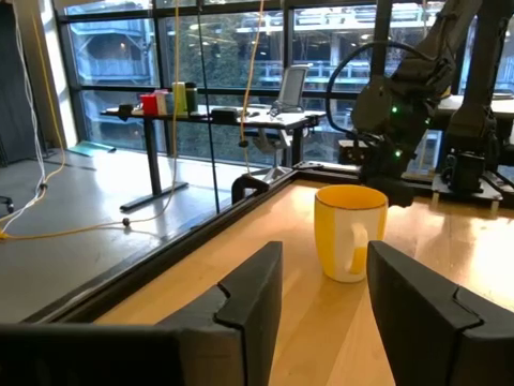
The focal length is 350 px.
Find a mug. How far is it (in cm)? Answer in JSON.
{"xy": [339, 251], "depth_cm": 40.0}
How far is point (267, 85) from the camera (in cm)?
332.2
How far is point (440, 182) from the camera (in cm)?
74.5
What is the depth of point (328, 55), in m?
3.05
